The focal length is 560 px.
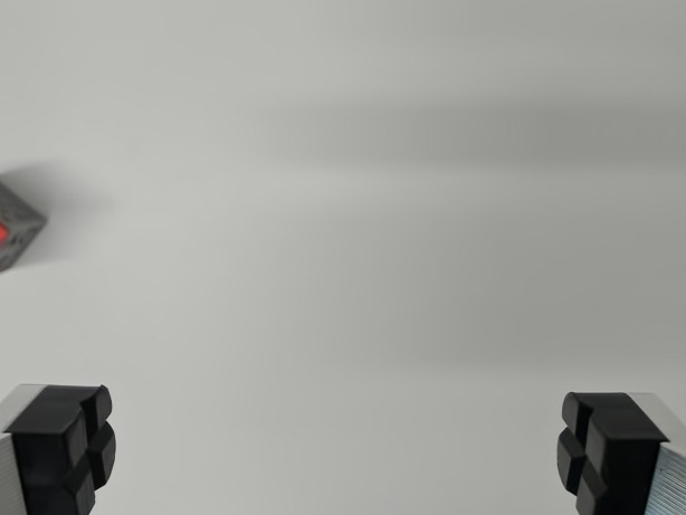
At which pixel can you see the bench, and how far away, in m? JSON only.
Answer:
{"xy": [350, 265], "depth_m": 0.464}

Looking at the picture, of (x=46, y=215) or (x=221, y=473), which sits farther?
(x=221, y=473)

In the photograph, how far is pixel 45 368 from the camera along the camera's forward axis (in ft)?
1.550

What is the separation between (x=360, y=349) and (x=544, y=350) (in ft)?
0.516

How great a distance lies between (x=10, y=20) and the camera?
1.384ft

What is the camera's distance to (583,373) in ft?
1.599

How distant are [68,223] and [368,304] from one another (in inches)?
9.70

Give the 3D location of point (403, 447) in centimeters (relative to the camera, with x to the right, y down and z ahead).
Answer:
(5.3, 16.6, 49.6)

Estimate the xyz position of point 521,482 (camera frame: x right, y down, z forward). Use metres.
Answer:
(0.158, 0.200, 0.505)

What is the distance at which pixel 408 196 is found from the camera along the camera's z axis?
455mm

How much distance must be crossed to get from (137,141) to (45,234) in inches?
4.13

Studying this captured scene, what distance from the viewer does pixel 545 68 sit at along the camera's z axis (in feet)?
1.442

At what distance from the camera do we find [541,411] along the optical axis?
493mm

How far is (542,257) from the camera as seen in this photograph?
46.7cm

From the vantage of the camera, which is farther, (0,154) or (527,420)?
(527,420)

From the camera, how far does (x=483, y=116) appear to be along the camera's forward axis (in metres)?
0.445

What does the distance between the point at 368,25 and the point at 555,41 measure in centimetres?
14.5
